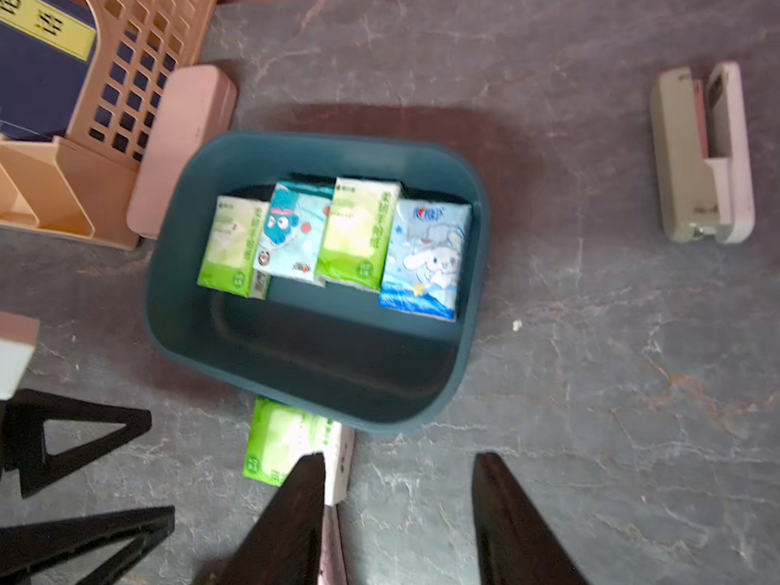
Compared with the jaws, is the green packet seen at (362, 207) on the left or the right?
Left.

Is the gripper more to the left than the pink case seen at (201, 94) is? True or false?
False.

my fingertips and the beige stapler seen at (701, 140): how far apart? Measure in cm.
25.4 centimetres.

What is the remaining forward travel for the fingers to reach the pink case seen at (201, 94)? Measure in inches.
13.1 inches.

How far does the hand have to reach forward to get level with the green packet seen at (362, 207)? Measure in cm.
20.6 centimetres.

